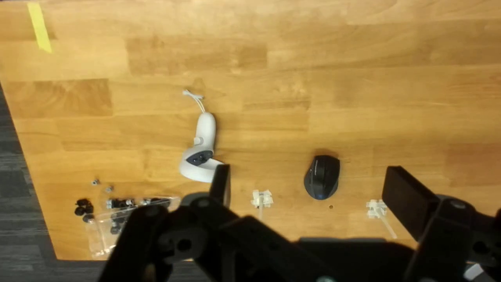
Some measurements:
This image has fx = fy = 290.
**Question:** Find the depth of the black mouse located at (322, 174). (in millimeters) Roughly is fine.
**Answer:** About 593 mm.

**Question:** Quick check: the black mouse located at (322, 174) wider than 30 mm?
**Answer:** Yes.

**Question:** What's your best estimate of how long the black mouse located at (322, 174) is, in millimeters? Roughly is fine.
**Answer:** About 95 mm.

